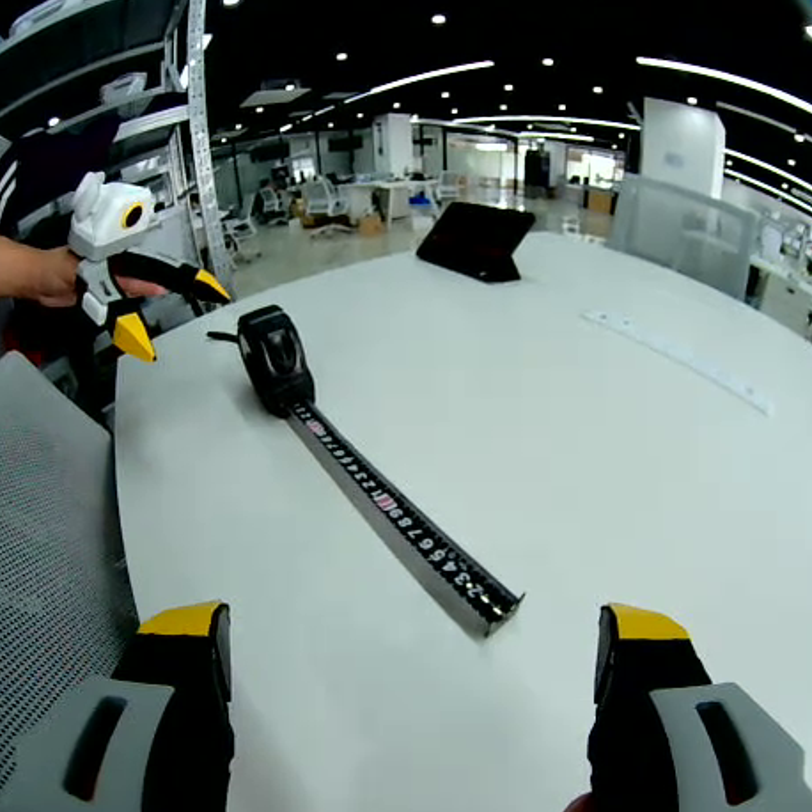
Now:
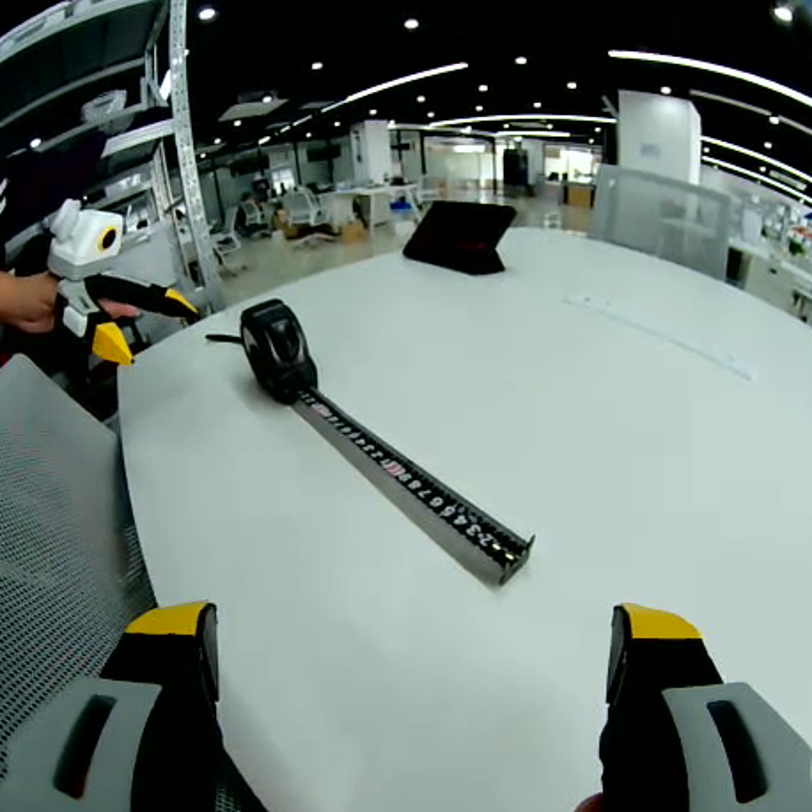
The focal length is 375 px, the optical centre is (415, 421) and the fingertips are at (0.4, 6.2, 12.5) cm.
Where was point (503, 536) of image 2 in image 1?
[493, 589]
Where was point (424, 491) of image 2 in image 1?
[414, 531]
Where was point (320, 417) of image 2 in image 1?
[313, 436]
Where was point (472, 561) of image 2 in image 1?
[458, 610]
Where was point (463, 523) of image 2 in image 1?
[452, 570]
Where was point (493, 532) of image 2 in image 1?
[483, 583]
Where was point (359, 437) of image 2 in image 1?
[351, 462]
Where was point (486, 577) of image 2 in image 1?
[471, 629]
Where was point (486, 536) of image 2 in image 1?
[475, 586]
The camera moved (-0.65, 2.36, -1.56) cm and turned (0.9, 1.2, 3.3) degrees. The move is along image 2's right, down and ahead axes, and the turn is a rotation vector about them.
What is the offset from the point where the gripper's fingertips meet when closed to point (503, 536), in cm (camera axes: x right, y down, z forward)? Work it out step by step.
In image 1: (493, 589)
Lens distortion: too large to triangulate
Depth ≈ 19.4 cm
Right of the camera ≈ 4.8 cm
Down from the camera ≈ 6.3 cm
Offset = (right, down, depth) − fingertips = (4.8, 6.3, 19.4) − (0.4, 6.2, 12.5) = (4.4, 0.1, 6.9) cm
Would the fingertips close on that exact spot? no
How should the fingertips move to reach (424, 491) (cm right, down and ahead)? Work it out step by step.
In image 1: (414, 531)
Lens distortion: small
Corrected for the turn = (414, 531) rotated by (-0.9, -1.2, -3.3) degrees = (413, 538)
Shift in y = 538 − 491 = 47 px
Pixels from centre = 538 − 421 = 117 px
Depth = (focal length × move down − pixels from centre × move ahead) / shift = (375 × 2.36 − 117 × (-1.56)) / 47 = (885 − (-182.52)) / 47 = 1067.52 / 47 = 22.7 cm
Right of the camera = (x − centre x) × depth / focal length = (424 − 415) × 22.7 / 375 = 0.5 cm
Down from the camera = (y − centre y) × depth / focal length = (491 − 421) × 22.7 / 375 = 4.2 cm
Offset = (right, down, depth) − fingertips = (0.5, 4.2, 22.7) − (0.4, 6.2, 12.5) = (0.1, -2.0, 10.2) cm
Would the fingertips close on that exact spot? no
